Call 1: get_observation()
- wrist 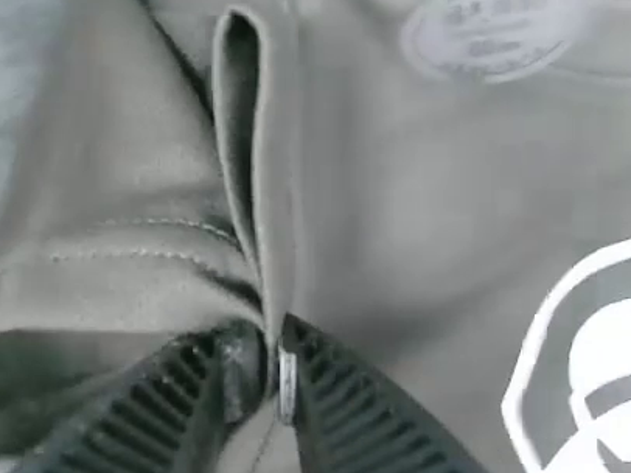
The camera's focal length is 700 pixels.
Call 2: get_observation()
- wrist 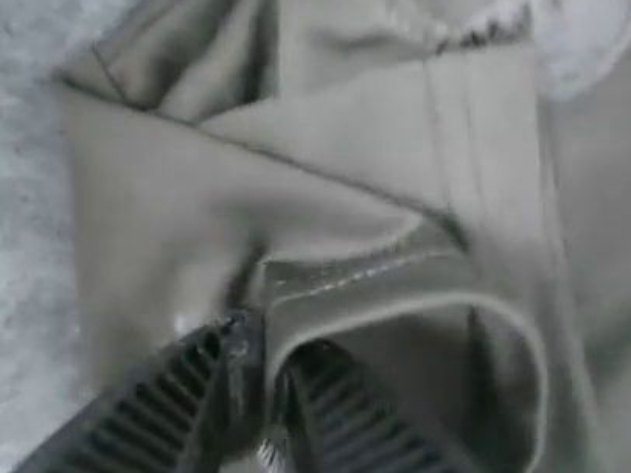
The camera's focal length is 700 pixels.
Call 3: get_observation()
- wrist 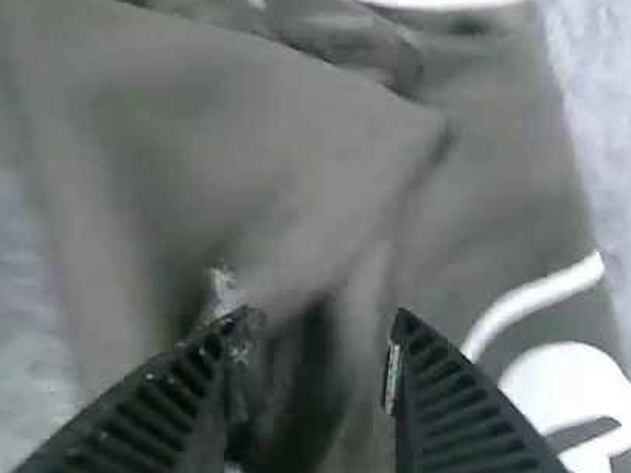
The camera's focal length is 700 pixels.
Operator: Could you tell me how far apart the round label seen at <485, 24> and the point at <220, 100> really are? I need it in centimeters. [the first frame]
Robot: 6.6 cm
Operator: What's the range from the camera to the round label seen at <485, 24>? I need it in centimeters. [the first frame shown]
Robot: 16.2 cm
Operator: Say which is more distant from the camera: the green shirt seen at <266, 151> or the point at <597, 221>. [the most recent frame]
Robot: the point at <597, 221>
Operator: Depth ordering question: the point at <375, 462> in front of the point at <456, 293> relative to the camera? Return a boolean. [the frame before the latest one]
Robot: true
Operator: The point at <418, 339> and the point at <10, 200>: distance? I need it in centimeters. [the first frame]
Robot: 10.4 cm
